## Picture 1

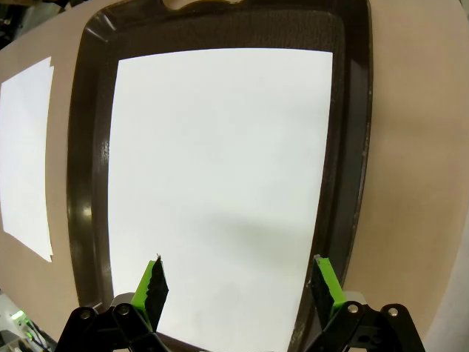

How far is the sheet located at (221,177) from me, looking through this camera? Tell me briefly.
Roughly 22.2 centimeters.
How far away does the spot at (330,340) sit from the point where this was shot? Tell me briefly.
Looks like 7.3 centimeters.
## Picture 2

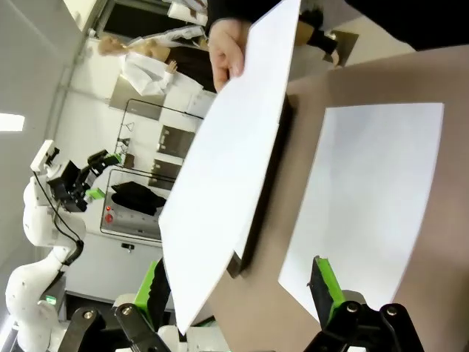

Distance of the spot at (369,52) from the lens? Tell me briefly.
149.6 centimeters from the camera.
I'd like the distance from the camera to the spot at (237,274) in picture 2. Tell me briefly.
Roughly 51.5 centimeters from the viewpoint.
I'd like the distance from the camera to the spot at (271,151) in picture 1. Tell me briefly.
Approximately 20.6 centimeters.
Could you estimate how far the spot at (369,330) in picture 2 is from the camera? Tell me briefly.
7.9 centimeters, roughly.
